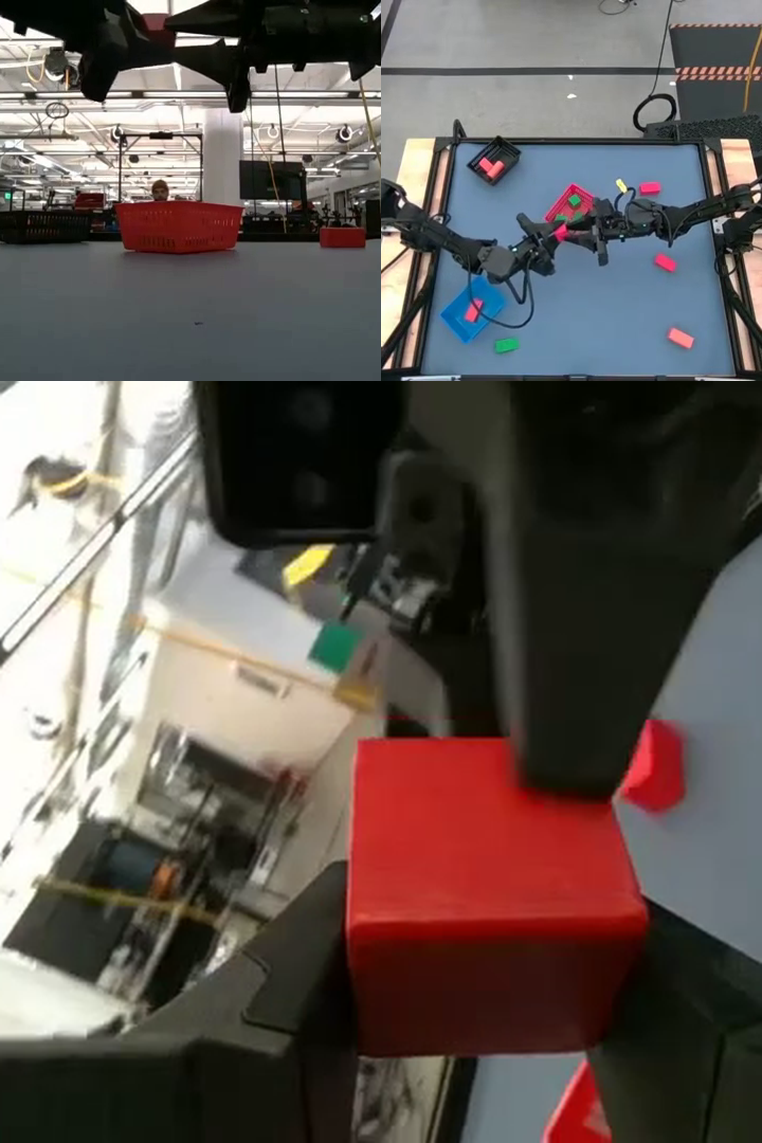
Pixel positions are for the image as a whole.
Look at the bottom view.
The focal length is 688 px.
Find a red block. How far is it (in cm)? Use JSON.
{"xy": [484, 889], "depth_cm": 7.3}
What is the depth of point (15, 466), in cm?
372.0
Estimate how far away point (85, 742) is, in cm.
433.7
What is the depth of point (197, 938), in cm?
285.0
